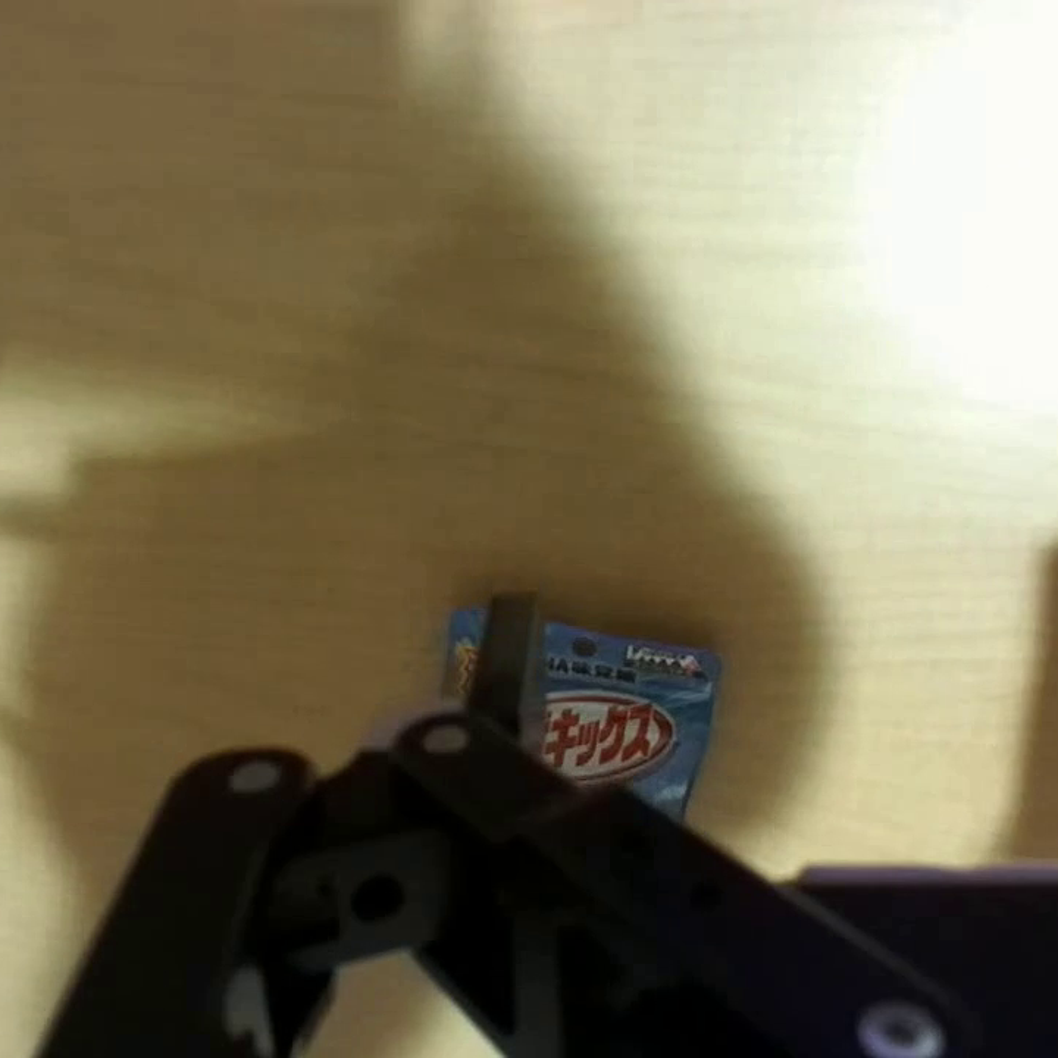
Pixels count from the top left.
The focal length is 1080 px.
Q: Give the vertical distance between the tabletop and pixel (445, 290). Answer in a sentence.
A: Its height is 0 millimeters.
